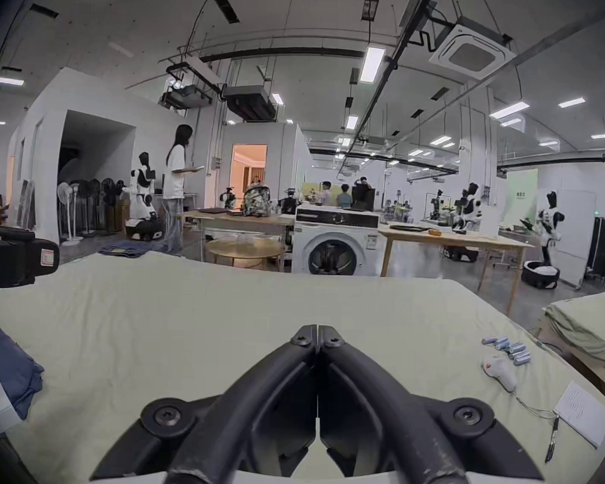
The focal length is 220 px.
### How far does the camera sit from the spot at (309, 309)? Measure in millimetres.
702 mm

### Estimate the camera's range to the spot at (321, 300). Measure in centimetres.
77.1 cm

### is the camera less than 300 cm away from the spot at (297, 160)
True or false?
False

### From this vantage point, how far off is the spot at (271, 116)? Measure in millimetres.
5634 mm

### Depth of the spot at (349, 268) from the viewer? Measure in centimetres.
156.0 cm

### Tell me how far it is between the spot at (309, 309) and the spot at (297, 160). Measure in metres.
6.468 m

